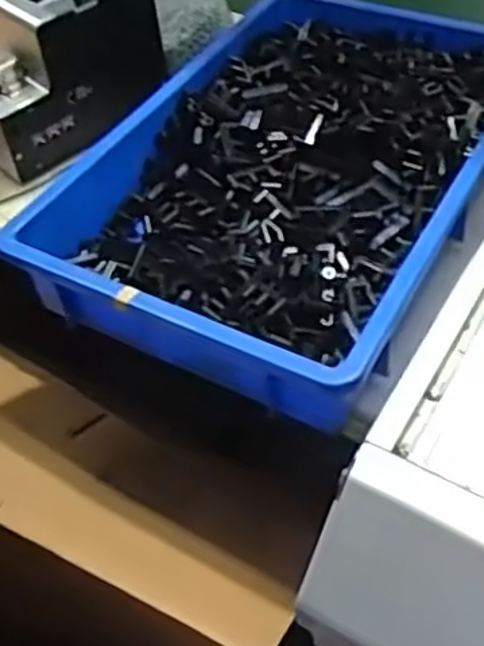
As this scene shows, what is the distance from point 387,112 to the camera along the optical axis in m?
0.70

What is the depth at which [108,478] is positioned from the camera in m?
0.69

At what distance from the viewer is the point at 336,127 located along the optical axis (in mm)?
707

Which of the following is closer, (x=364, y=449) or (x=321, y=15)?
(x=364, y=449)

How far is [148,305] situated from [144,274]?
0.09 meters

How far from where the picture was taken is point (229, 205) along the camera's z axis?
0.68 metres

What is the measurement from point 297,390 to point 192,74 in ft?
1.16

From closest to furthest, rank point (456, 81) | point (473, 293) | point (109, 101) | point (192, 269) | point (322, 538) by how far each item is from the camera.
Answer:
point (322, 538)
point (473, 293)
point (192, 269)
point (456, 81)
point (109, 101)

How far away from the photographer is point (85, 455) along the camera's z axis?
697 mm

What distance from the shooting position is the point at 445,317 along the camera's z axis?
429mm

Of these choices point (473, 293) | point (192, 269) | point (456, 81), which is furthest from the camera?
point (456, 81)

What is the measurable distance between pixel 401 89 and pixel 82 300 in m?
0.34

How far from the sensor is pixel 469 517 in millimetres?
362

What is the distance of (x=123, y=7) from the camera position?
742 mm

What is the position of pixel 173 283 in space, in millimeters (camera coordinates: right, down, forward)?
(-52, -31, 630)

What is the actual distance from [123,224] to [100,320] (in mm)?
100

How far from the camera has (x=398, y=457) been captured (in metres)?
0.38

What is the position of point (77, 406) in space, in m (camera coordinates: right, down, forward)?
(-0.141, 0.069, 0.728)

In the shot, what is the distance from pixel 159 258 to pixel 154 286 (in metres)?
0.05

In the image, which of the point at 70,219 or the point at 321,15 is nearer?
the point at 70,219

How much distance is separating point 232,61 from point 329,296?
29.9 cm

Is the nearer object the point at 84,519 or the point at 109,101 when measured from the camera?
the point at 84,519

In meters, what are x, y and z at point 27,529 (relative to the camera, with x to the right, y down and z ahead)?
(-0.144, 0.136, 0.584)
